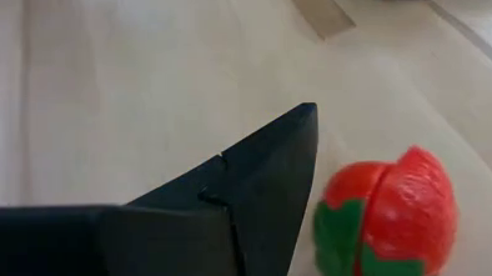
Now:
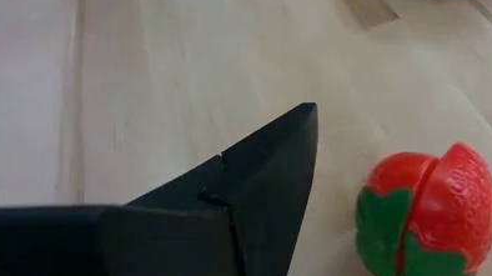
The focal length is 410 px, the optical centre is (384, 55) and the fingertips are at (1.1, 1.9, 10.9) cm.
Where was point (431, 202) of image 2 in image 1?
[384, 211]
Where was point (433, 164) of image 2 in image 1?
[386, 171]
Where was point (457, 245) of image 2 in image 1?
[414, 251]
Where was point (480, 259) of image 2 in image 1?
[439, 263]
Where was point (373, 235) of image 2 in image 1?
[330, 249]
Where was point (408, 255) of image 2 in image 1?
[365, 266]
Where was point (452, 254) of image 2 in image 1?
[409, 261]
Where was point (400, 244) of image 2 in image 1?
[356, 256]
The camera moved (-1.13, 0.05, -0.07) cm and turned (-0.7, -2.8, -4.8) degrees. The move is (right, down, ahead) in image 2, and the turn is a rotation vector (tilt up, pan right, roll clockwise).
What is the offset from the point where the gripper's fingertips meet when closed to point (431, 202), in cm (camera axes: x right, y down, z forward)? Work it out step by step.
In image 1: (384, 211)
Lens distortion: small
Without the rotation = (384, 211) rotated by (0.7, 2.8, 4.8) degrees = (391, 206)
Parallax in x = 391 − 431 = -40 px
Pixels from centre = 391 − 384 = 7 px
Depth = (focal length × move right − pixels from centre × move ahead) / parallax = (410 × (-1.13) − 7 × (-0.07)) / (-40) = (-463.3 − (-0.49)) / (-40) = -462.81 / (-40) = 11.6 cm
Right of the camera = (x − centre x) × depth / focal length = (431 − 384) × 11.6 / 410 = 1.3 cm
Down from the camera = (y − centre y) × depth / focal length = (202 − 55) × 11.6 / 410 = 4.2 cm
From the fingertips = (right, down, depth) − fingertips = (1.3, 4.2, 11.6) − (1.1, 1.9, 10.9) = (0.2, 2.3, 0.7) cm
Between the fingers? no
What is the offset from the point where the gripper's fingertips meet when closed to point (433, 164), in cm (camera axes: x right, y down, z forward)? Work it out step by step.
In image 1: (386, 171)
Lens distortion: small
Without the rotation = (386, 171) rotated by (0.7, 2.8, 4.8) degrees = (397, 166)
Parallax in x = 397 − 433 = -36 px
Pixels from centre = 397 − 384 = 13 px
Depth = (focal length × move right − pixels from centre × move ahead) / parallax = (410 × (-1.13) − 13 × (-0.07)) / (-36) = (-463.3 − (-0.91)) / (-36) = -462.39 / (-36) = 12.8 cm
Right of the camera = (x − centre x) × depth / focal length = (433 − 384) × 12.8 / 410 = 1.5 cm
Down from the camera = (y − centre y) × depth / focal length = (164 − 55) × 12.8 / 410 = 3.4 cm
From the fingertips = (right, down, depth) − fingertips = (1.5, 3.4, 12.8) − (1.1, 1.9, 10.9) = (0.4, 1.5, 1.9) cm
Between the fingers? no
